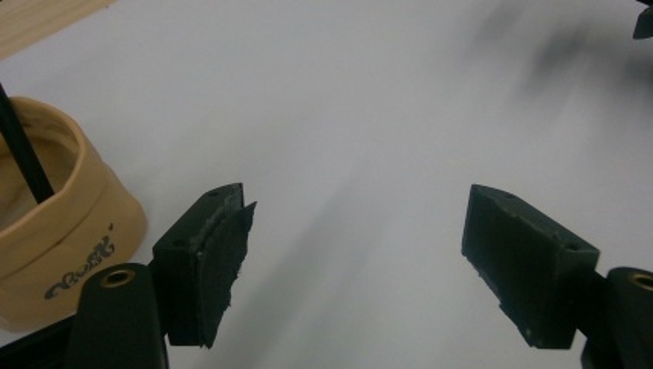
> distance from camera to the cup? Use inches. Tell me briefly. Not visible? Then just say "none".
Roughly 5.2 inches from the viewpoint.
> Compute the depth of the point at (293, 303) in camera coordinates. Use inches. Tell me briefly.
Maybe 7.5 inches.
